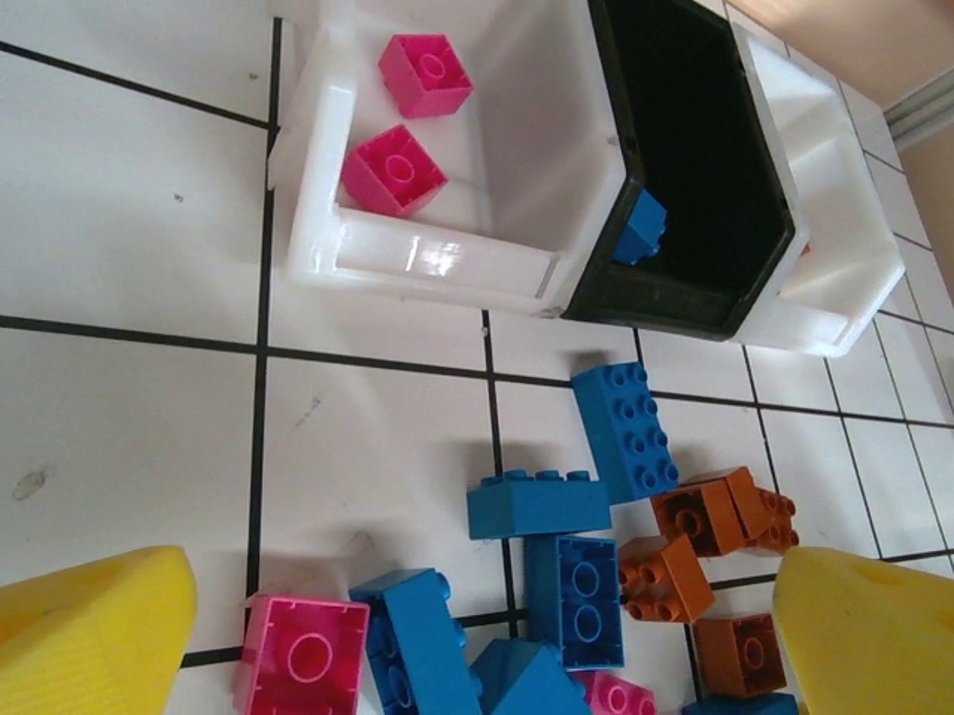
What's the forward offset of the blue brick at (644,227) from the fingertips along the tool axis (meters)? 0.236 m
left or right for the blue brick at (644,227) right
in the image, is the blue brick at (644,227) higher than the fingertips yes
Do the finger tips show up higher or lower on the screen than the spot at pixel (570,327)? lower
